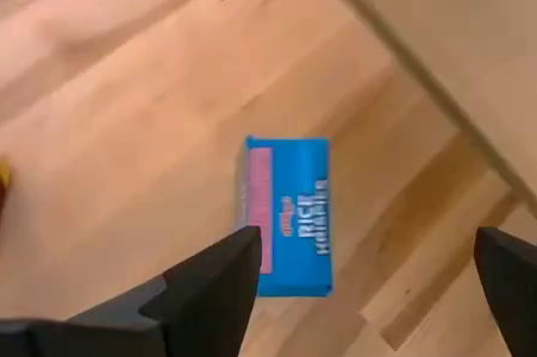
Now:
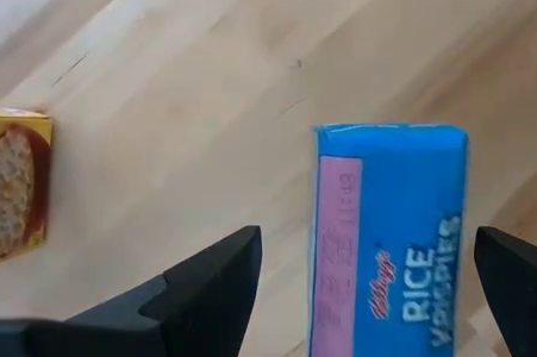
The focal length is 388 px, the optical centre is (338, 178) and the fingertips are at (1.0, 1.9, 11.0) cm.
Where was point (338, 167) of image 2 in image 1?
[259, 153]
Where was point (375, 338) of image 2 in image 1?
[289, 245]
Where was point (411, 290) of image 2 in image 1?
[302, 219]
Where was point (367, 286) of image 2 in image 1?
[278, 217]
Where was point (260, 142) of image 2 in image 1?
[191, 182]
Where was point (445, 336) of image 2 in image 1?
[324, 248]
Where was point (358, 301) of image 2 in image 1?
[274, 226]
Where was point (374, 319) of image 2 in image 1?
[284, 236]
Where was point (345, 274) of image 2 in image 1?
[266, 211]
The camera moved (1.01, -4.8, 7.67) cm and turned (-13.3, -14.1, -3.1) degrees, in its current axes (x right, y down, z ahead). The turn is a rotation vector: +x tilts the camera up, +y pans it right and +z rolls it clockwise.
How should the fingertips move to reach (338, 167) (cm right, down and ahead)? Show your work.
Same point in image 1: (259, 153)
Lens distortion: small
Corrected for the turn = (259, 153) rotated by (13.3, 14.1, 3.1) degrees = (359, 59)
Disparity in y = 59 - 167 = -108 px
Pixels from centre = 59 - 178 = -119 px
Depth = (focal length * move down - pixels from centre * move ahead) / disparity = (388 * (-4.8) - (-119) * 7.67) / (-108) = (-1862.4 - (-912.73)) / (-108) = -949.67 / (-108) = 8.8 cm
Right of the camera = (x - centre x) * depth / focal length = (338 - 338) * 8.8 / 388 = 0.0 cm
Down from the camera = (y - centre y) * depth / focal length = (167 - 178) * 8.8 / 388 = -0.2 cm
From the fingertips = (right, down, depth) - fingertips = (0.0, -0.2, 8.8) - (1.0, 1.9, 11.0) = (-1.0, -2.1, -2.2) cm
Between the fingers? no
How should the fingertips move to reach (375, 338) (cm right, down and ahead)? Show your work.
Same point in image 1: (289, 245)
Lens distortion: small
Corrected for the turn = (289, 245) rotated by (13.3, 14.1, 3.1) degrees = (384, 154)
Disparity in y = 154 - 338 = -184 px
Pixels from centre = 154 - 178 = -24 px
Depth = (focal length * move down - pixels from centre * move ahead) / disparity = (388 * (-4.8) - (-24) * 7.67) / (-184) = (-1862.4 - (-184.08)) / (-184) = -1678.32 / (-184) = 9.1 cm
Right of the camera = (x - centre x) * depth / focal length = (375 - 338) * 9.1 / 388 = 0.9 cm
Down from the camera = (y - centre y) * depth / focal length = (338 - 178) * 9.1 / 388 = 3.8 cm
From the fingertips = (right, down, depth) - fingertips = (0.9, 3.8, 9.1) - (1.0, 1.9, 11.0) = (-0.1, 1.9, -1.9) cm
Between the fingers? maybe
